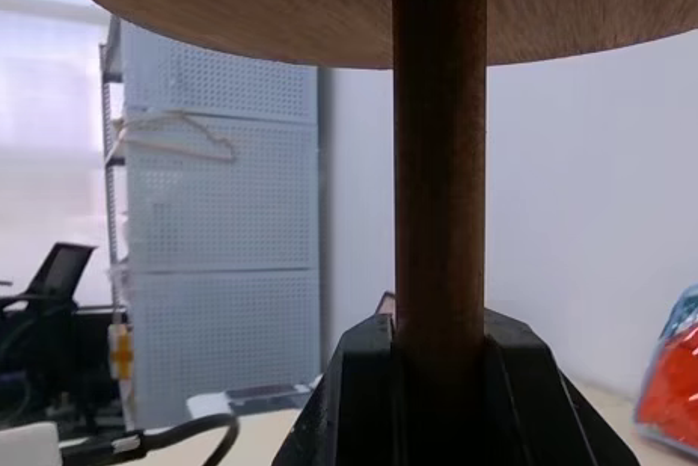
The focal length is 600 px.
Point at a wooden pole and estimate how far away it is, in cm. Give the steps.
Pixel: (437, 15)
Opposite edges: (397, 309), (481, 309)
Span in pixels = 481 - 397 = 84 px
True span ≈ 1.1 cm
Distance = focal length * true span / span in pixels = 600 * 1.1 / 84 = 7.9 cm
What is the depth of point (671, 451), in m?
0.600
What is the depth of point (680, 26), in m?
0.106
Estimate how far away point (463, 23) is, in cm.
8.1
